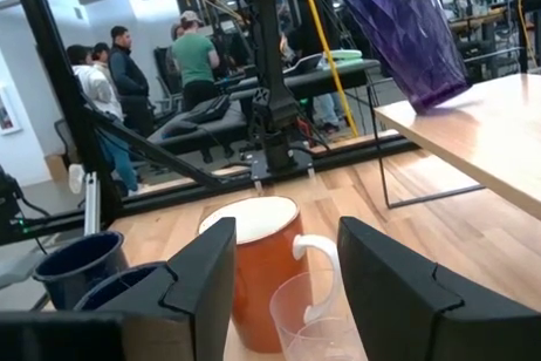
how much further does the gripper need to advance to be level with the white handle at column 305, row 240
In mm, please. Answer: 168 mm
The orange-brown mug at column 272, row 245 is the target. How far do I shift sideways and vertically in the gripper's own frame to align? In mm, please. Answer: left 1 mm, down 109 mm
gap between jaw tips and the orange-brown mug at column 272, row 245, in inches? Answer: 7.7 in
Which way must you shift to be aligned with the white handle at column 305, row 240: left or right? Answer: right
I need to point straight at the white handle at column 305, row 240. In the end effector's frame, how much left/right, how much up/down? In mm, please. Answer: right 25 mm, down 107 mm
